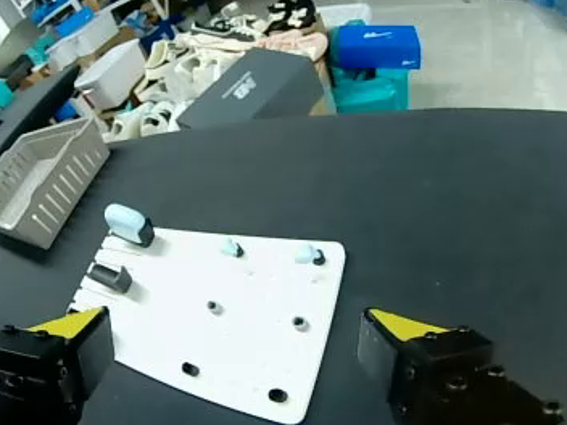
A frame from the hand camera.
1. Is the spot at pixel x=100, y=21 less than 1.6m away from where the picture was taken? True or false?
False.
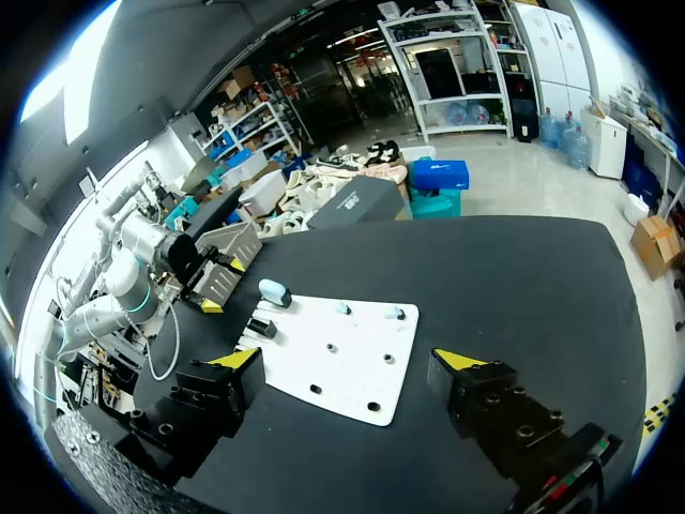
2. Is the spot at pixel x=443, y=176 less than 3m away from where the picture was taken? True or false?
True.
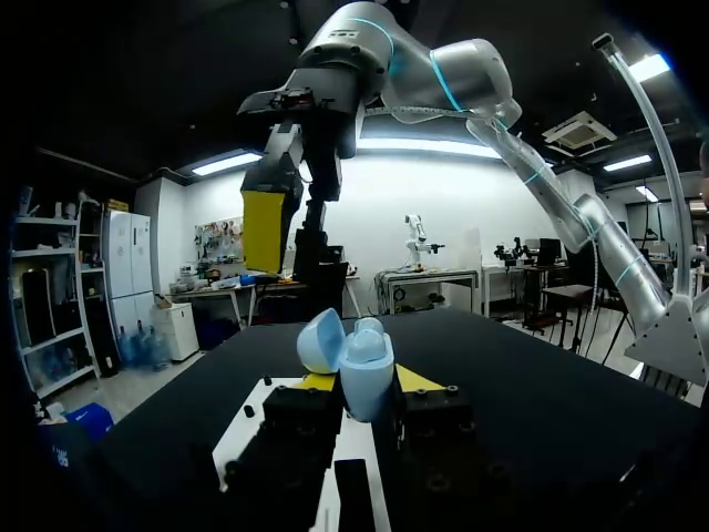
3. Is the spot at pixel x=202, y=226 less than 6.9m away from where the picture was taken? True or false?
True.
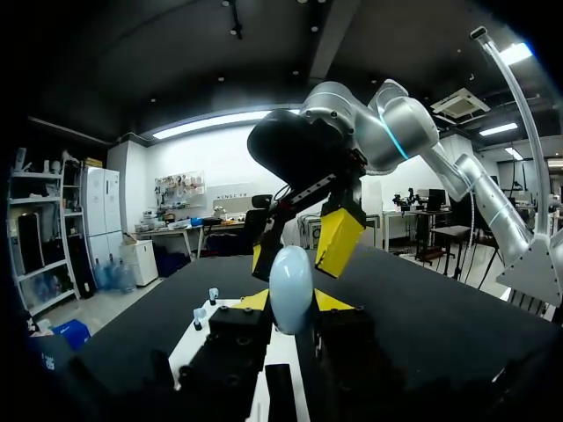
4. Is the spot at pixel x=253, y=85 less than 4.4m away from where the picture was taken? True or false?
True.
